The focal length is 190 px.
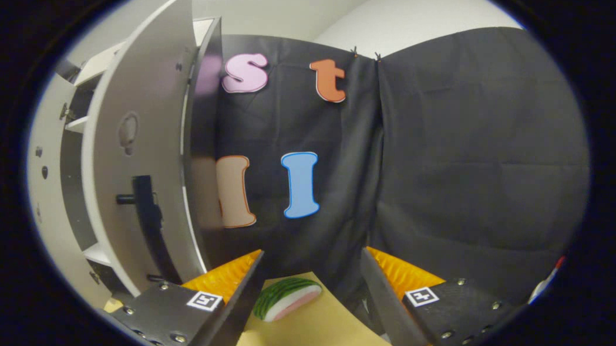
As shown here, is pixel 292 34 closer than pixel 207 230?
No

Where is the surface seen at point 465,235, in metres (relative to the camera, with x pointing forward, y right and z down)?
(0.524, 0.641, 0.288)

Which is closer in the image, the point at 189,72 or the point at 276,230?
the point at 189,72

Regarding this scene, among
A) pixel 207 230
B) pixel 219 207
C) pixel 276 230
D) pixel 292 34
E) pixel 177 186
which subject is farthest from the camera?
pixel 292 34

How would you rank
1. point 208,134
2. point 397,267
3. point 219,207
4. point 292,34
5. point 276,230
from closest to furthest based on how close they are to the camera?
point 397,267 < point 208,134 < point 219,207 < point 276,230 < point 292,34

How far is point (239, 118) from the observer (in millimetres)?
661

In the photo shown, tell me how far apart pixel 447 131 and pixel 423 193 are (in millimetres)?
333

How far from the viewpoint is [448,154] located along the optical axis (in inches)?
24.76

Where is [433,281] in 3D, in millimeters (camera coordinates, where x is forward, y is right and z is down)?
(77, 76, 75)

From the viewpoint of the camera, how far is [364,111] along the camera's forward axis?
2.907ft

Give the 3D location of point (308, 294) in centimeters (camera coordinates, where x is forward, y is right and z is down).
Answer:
(55.2, -0.2, 50.4)

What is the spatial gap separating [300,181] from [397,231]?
1.855 ft

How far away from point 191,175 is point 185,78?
0.226 metres

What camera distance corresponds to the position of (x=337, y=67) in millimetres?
852

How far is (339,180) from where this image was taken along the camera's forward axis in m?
0.849

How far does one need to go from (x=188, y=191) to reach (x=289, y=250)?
62.1cm

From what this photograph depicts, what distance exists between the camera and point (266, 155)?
721 mm

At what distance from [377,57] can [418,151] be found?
0.770 metres

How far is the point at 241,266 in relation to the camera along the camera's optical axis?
0.113 m

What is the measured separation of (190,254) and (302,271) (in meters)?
0.694

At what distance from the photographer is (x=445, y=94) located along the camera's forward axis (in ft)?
2.012

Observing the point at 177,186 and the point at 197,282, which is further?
the point at 177,186

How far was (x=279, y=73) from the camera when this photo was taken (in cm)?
72.3
